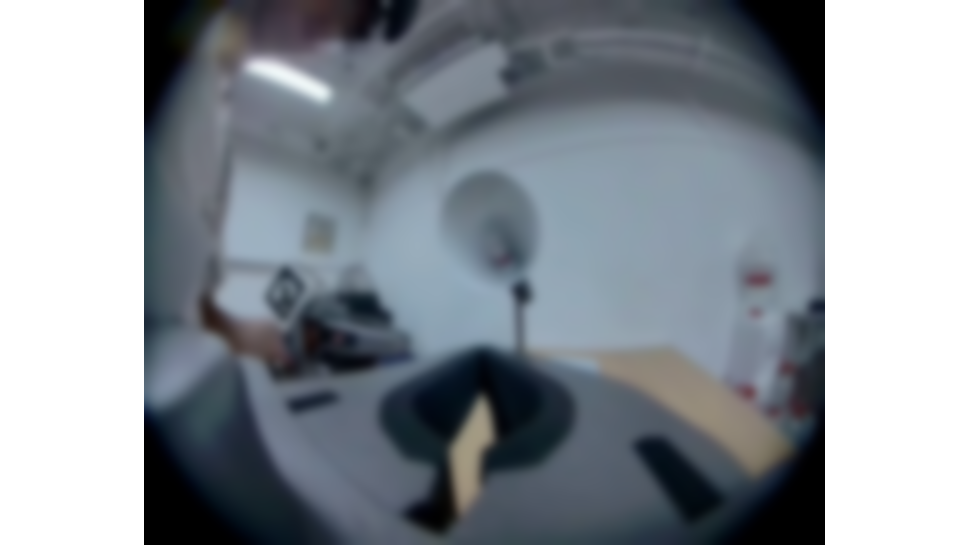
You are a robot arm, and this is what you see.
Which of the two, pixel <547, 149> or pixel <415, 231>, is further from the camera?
That would be pixel <415, 231>.
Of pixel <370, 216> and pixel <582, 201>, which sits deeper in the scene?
pixel <370, 216>
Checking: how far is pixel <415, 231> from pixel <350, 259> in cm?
My estimate is 160 centimetres.
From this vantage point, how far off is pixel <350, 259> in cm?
Roughly 223 centimetres.
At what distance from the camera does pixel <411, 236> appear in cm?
About 171 centimetres from the camera.
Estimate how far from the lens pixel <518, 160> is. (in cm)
The camera is 116 centimetres from pixel <518, 160>.
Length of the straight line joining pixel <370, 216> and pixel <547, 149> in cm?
Estimated: 280 centimetres.
